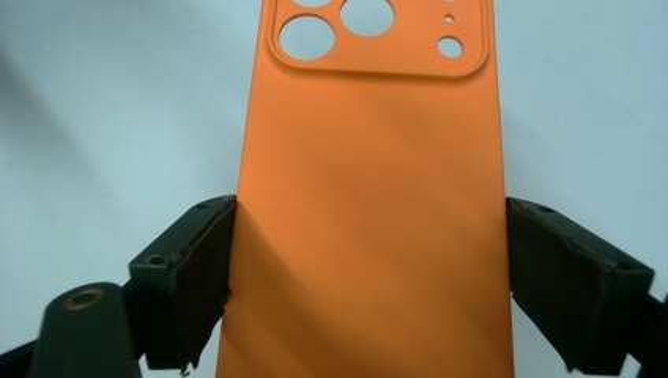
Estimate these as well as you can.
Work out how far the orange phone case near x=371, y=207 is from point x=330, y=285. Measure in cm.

Approximately 2.2 cm

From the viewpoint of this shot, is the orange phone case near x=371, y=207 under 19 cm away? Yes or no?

Yes

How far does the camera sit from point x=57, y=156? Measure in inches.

Approximately 7.3 in

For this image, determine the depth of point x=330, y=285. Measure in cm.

Approximately 8.2 cm

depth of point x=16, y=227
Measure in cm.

Approximately 17.3 cm

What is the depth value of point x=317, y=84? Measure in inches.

Approximately 3.6 in

